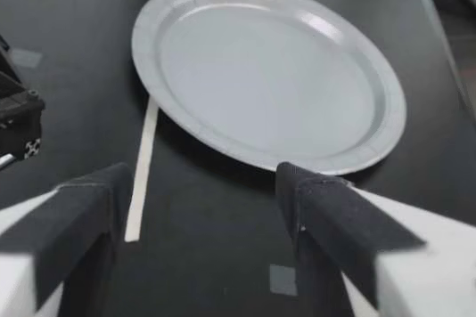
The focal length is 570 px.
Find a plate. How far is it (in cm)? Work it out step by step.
Location: (265, 74)
Opposite edges: (136, 20), (401, 133)
Size in the image = √((401 - 136)² + (133 - 20)²) = 288 px
Actual size ≈ 25.7 cm
Depth = focal length · actual size / size in the image = 570 · 25.7 / 288 = 50.9 cm
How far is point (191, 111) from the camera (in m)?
0.470
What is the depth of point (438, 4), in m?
0.713
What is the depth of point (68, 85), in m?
0.459
